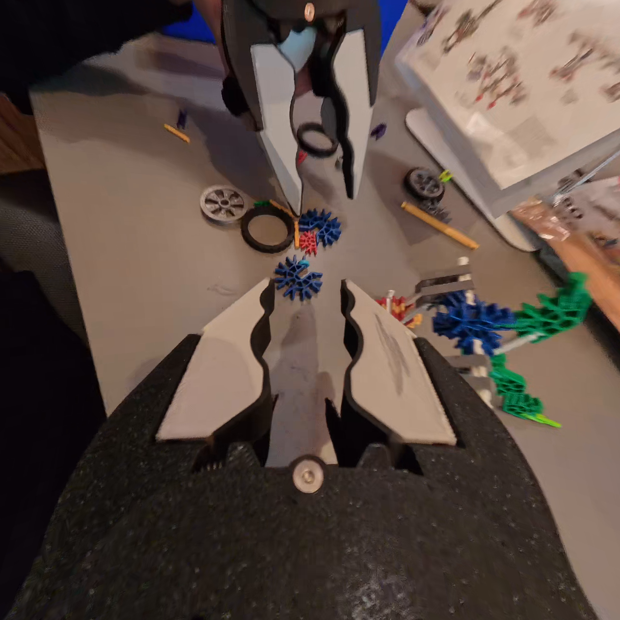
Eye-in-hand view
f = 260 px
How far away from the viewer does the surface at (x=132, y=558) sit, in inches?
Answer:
1.6 inches.
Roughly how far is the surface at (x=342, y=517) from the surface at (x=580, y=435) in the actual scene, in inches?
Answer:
10.6 inches.
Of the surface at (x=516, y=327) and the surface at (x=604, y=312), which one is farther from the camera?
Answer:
The surface at (x=604, y=312).
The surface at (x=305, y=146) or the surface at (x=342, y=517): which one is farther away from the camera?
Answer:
The surface at (x=305, y=146).
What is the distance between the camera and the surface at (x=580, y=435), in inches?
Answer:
8.1 inches.
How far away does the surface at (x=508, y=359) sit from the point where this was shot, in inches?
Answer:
8.7 inches.
